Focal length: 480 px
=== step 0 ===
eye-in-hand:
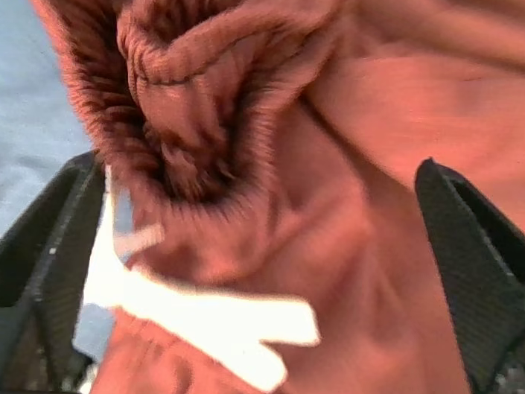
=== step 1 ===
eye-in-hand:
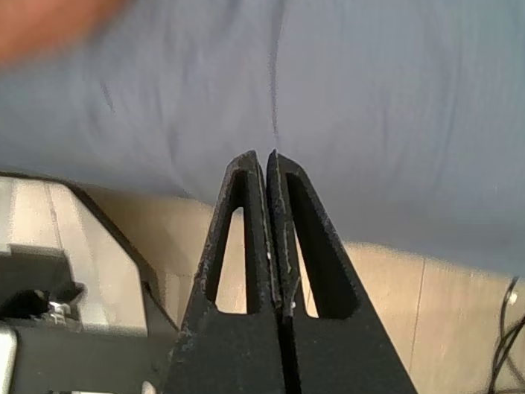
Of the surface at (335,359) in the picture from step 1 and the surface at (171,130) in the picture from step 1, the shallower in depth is the surface at (335,359) in the picture from step 1.
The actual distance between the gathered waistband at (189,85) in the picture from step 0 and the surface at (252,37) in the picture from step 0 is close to 1 inch.
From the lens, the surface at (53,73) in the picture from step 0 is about 9 inches away.
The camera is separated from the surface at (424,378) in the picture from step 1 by 48 inches.
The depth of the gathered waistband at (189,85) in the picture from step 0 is 6 inches.
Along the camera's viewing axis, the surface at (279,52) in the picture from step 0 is 7 inches out.
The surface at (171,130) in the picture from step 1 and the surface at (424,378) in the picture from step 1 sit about 43 inches from each other.
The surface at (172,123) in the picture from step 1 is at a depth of 14 inches.
